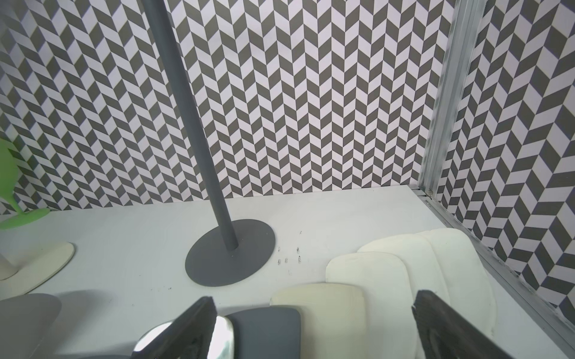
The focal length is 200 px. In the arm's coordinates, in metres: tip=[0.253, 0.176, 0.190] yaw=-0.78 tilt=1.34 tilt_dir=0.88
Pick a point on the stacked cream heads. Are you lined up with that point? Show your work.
Stacked cream heads: at (404, 273)
Spot straight below the gripper: below the picture
Gap right in the picture: about 0.070 m
Gap up in the picture: about 0.088 m
Picture right, in the arm's axes = (cos(yaw), sin(yaw)) = (cos(-0.78), sin(-0.78)) = (0.711, -0.703)
Picture up, in the arm's axes = (-sin(yaw), cos(yaw)) = (0.703, 0.711)
Move = gap right * picture right + gap up * picture up = 0.070 * (0.711, -0.703) + 0.088 * (0.703, 0.711) = (0.112, 0.013) m
Goal = tip + move = (0.253, 0.176) + (0.112, 0.013) = (0.365, 0.189) m
Length of the move = sqrt(0.112^2 + 0.013^2) = 0.113 m
Lined up (within 0.02 m)? 0.113 >= 0.02, so no
